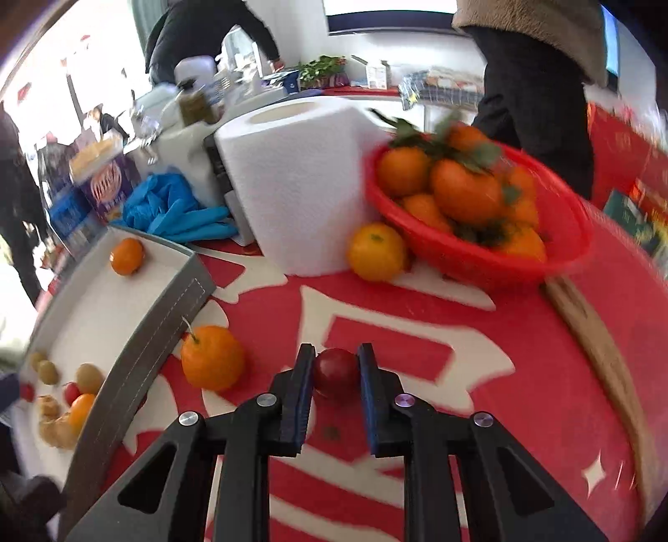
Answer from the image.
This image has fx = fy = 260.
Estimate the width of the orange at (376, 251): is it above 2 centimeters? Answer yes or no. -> Yes.
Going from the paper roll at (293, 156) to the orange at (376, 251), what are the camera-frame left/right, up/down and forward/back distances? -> Right: 4.2 centimeters; down: 4.2 centimeters; forward: 2.9 centimeters.
